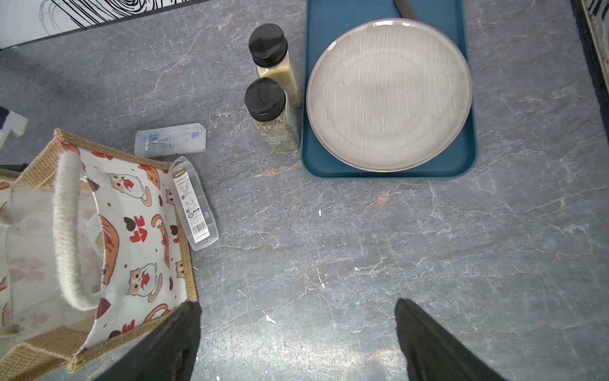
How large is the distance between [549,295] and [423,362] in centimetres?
28.5

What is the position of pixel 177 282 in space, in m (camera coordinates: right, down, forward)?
(-0.173, 0.124, 0.305)

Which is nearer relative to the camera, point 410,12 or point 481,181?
point 481,181

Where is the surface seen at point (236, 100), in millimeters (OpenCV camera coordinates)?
(-104, -139, 357)

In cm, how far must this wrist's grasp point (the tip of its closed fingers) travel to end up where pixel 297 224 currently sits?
20.9

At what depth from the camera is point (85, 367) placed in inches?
13.04

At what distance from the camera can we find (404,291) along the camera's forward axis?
10.39 inches

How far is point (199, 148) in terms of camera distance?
0.345 m

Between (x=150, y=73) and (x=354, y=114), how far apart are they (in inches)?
15.29

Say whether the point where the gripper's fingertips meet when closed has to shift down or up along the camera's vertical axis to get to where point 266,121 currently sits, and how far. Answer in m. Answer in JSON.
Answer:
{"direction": "up", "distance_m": 0.121}

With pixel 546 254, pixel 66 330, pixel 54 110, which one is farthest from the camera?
pixel 54 110

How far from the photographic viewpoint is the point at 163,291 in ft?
0.866

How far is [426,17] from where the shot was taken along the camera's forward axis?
310 millimetres

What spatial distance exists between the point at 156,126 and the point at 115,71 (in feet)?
0.530

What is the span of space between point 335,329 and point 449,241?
0.176 m

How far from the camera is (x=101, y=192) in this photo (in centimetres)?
21.0

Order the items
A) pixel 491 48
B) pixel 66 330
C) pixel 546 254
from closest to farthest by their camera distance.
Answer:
pixel 66 330 → pixel 546 254 → pixel 491 48

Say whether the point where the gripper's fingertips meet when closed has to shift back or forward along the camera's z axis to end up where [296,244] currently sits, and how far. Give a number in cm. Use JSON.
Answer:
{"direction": "forward", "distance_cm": 20.4}

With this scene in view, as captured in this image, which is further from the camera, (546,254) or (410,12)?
(410,12)

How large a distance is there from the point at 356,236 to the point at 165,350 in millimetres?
247

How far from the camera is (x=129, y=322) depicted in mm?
221

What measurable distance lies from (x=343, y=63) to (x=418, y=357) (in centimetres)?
32.8

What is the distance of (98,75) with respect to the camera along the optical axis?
43.0 centimetres

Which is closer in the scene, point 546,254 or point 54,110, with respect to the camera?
point 546,254

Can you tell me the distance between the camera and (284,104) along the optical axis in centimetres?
23.2

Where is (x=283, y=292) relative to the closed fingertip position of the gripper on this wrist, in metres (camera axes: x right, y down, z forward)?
(-0.022, 0.080, 0.197)

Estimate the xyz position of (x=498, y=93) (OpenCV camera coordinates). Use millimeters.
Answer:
(262, -117, 278)
